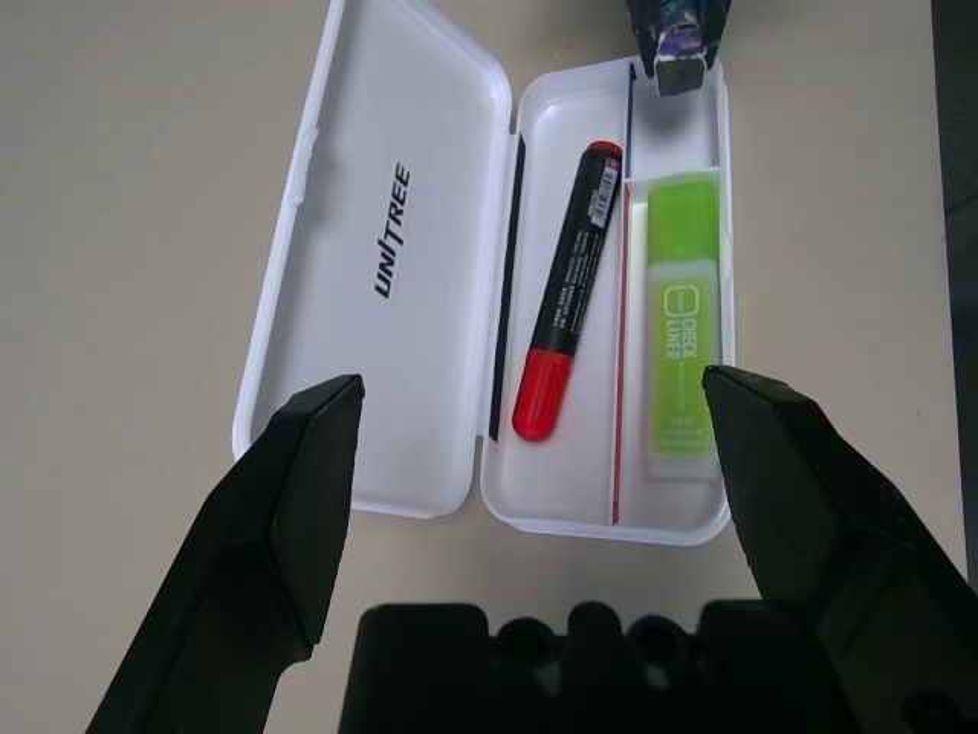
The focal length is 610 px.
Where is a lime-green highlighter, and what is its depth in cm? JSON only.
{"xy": [683, 202], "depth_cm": 22.9}
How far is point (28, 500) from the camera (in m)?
0.31
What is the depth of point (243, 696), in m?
0.08
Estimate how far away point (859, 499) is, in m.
0.08
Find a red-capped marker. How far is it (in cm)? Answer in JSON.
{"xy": [544, 381], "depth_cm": 22.3}
